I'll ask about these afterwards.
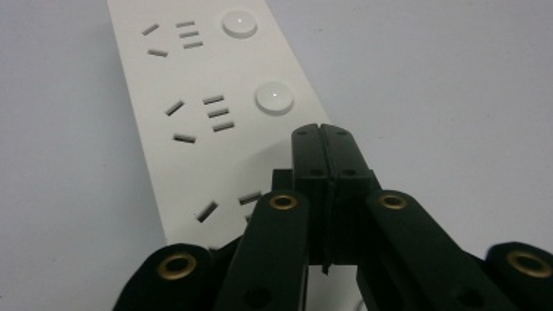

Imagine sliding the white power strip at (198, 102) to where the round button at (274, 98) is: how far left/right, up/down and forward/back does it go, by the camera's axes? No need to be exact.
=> Right by 3 cm; up by 0 cm; forward by 0 cm
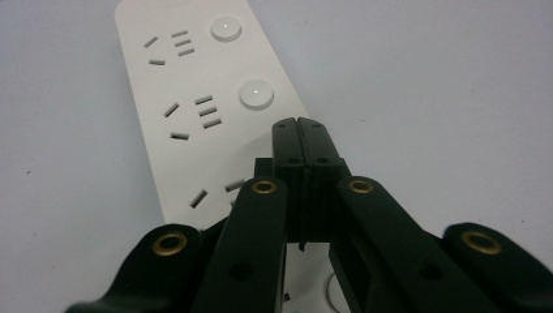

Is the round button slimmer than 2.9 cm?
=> Yes
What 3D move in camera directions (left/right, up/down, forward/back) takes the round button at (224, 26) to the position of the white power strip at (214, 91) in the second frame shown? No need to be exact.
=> Left by 0 cm; down by 3 cm; back by 1 cm
